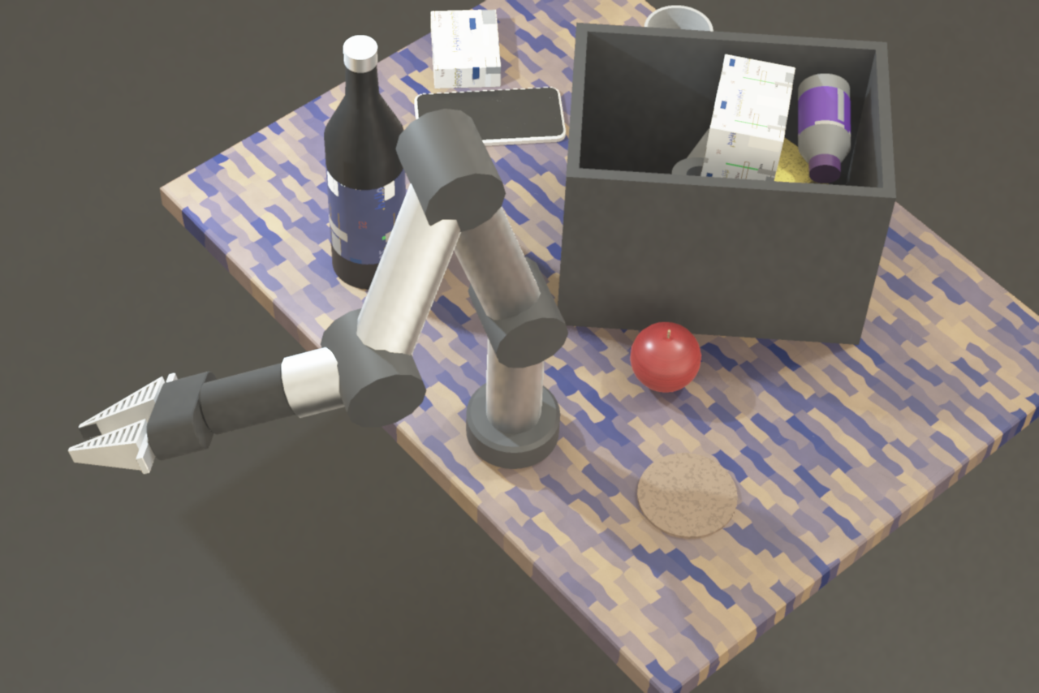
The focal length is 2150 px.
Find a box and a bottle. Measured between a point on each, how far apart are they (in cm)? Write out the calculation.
Box: pixel (748, 120), depth ≈ 198.8 cm
Bottle: pixel (824, 125), depth ≈ 203.7 cm
Offset in the image plane ≈ 7.7 cm
Depth offset = 203.7 − 198.8 = 4.9 cm
Distance = √(offset in the image plane² + depth offset²) = √(7.7² + 4.9²) = 9.1 cm
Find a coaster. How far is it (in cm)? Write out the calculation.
Position in the image: (687, 496)
Edge pixels: (637, 495), (737, 495)
Size in pixels = 737 − 637 = 100 px
True size ≈ 9.3 cm
Depth = focal length × true size ÷ size in pixels = 2150 × 9.3 ÷ 100 = 199.9 cm
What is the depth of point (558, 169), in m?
2.258
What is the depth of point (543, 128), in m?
2.281
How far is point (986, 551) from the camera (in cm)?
286.2
